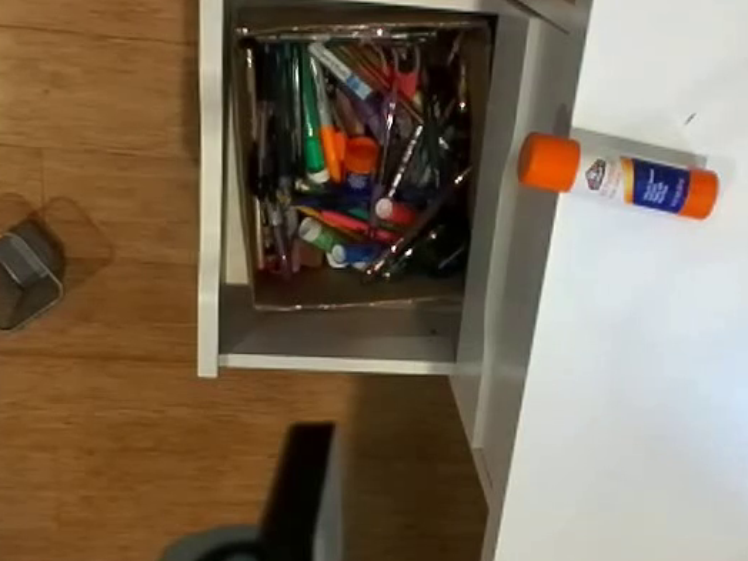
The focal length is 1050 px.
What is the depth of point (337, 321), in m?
0.95
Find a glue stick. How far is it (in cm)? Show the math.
Location: (570, 167)
Edges: (519, 156), (716, 198)
Apparent size = sqrt((716 - 519)^2 + (198 - 156)^2) = 201 px
True size ≈ 10.6 cm
Depth = focal length * true size / apparent size = 1050 * 10.6 / 201 = 55.4 cm
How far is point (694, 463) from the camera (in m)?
0.65
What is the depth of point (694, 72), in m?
0.55
